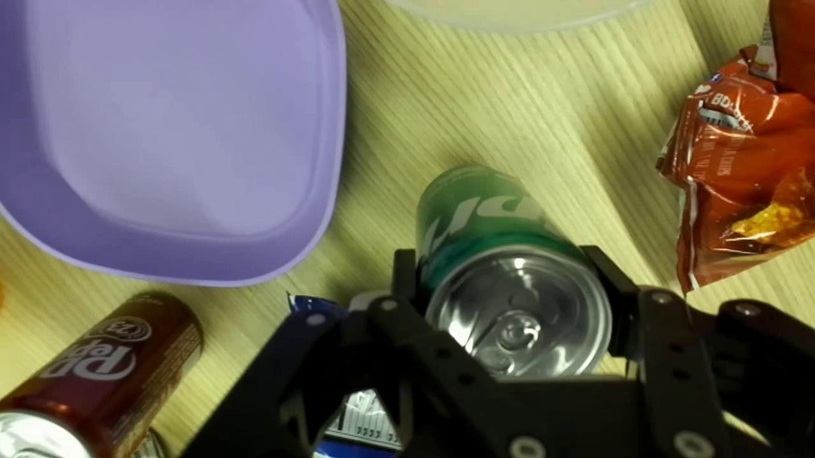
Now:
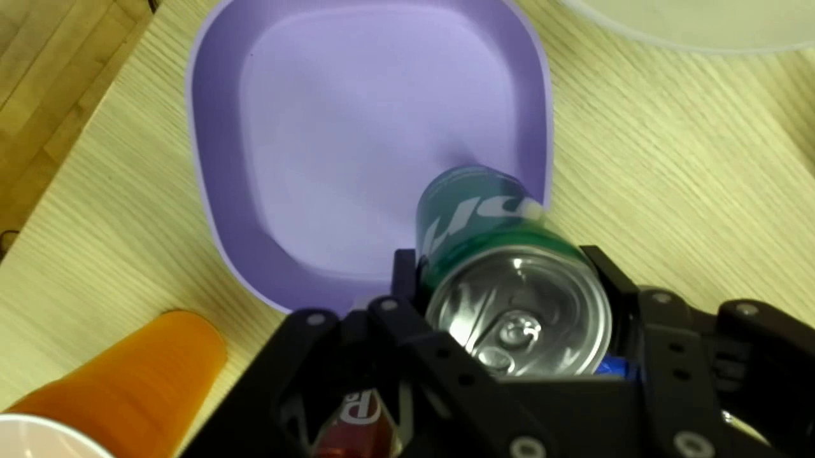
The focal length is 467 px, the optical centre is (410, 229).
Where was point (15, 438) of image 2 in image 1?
out of view
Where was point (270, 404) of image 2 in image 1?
on the gripper
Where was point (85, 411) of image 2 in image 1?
out of view
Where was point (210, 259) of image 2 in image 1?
out of view
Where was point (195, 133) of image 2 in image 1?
out of view
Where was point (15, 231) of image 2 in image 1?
out of view
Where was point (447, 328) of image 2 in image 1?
moved
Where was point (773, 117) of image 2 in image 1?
[575, 108]
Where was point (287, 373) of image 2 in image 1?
on the gripper
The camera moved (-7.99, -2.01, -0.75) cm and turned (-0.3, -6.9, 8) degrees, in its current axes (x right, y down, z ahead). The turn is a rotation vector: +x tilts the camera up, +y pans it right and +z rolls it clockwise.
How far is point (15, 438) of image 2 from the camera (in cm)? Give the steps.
Same point in image 1: out of view, so can't triangulate
Depth ≈ 19.6 cm
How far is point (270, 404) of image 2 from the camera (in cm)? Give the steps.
Same point in image 1: it moves with the camera, so can't triangulate
Depth ≈ 8.9 cm
